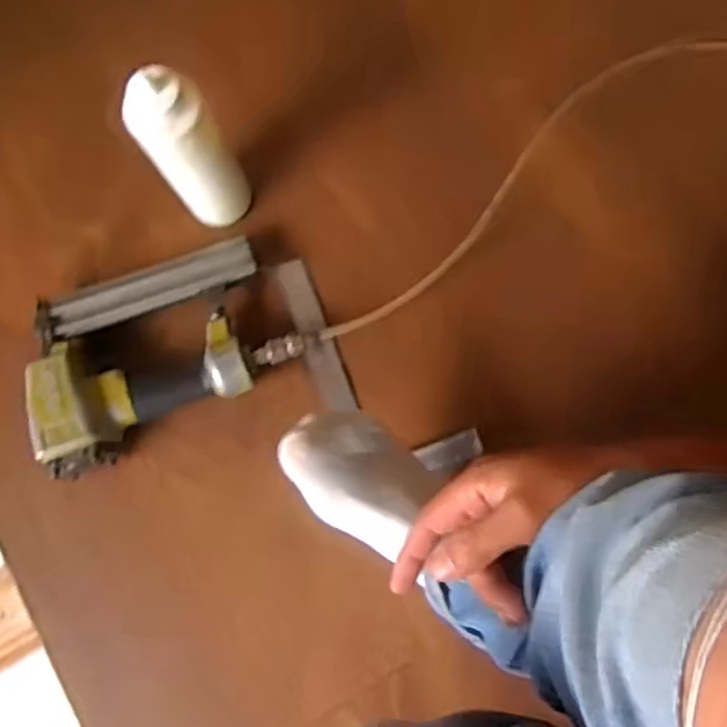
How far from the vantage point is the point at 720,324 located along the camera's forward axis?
0.76m

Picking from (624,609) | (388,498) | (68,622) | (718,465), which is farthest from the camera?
(718,465)

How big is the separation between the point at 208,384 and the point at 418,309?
0.23m

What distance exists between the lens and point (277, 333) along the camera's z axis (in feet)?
2.32

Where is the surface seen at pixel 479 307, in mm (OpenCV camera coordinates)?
(133, -61, 787)

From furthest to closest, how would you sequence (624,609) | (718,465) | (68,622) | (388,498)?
(718,465)
(68,622)
(388,498)
(624,609)

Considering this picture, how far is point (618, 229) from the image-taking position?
77.9cm

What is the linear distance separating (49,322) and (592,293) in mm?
559

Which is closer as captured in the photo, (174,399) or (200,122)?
(200,122)

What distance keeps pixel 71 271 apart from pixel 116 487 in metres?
0.22

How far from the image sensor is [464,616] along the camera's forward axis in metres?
0.50

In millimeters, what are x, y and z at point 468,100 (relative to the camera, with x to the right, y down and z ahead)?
(118, -284, 771)

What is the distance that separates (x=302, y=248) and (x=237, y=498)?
25.0 cm

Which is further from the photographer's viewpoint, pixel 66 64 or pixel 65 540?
pixel 66 64

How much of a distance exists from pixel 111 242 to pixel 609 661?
2.138 feet

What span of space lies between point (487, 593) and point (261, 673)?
33.9 centimetres

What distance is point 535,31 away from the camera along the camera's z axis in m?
0.74

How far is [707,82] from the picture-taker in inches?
28.37

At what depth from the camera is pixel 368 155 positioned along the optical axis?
30.17 inches

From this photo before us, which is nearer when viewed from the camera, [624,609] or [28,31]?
[624,609]

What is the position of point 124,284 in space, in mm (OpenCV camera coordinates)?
(-221, -75, 711)

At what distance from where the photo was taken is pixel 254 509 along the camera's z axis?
691 millimetres

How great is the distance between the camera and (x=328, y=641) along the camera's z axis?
0.66m
